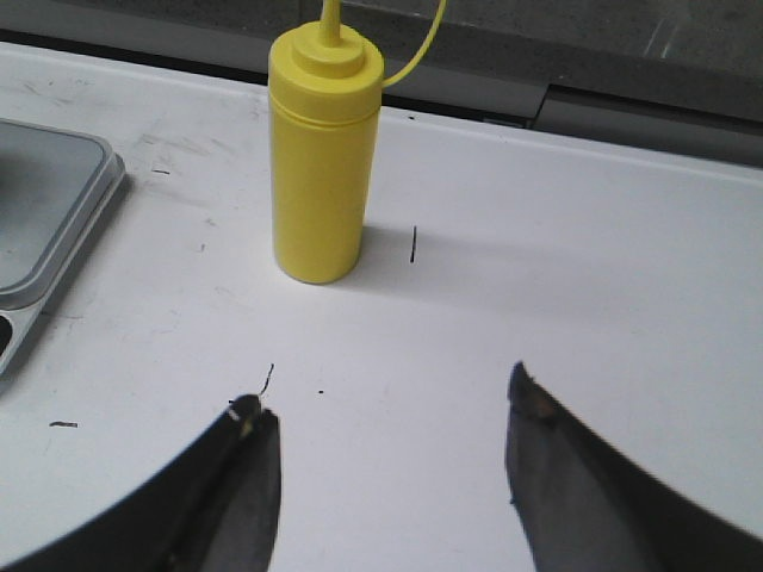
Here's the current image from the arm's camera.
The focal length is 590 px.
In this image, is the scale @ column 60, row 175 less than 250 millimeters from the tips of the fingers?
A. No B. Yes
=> A
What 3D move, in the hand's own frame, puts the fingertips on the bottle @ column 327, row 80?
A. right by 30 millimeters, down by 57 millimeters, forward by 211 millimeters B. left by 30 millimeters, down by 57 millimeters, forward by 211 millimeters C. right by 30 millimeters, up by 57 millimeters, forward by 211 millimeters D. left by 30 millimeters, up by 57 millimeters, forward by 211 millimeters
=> D
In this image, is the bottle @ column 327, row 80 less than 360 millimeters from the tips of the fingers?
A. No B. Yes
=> B
